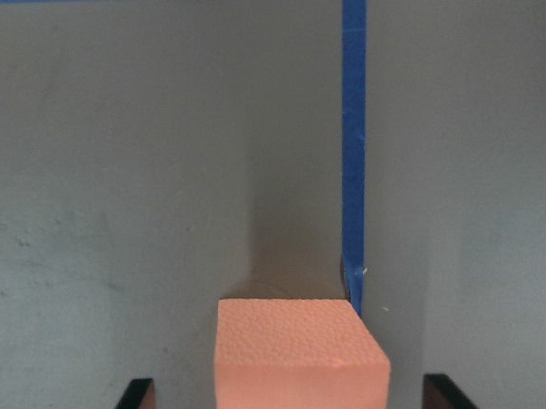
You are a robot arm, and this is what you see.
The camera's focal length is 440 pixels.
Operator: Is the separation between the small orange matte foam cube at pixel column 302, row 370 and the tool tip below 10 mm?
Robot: no
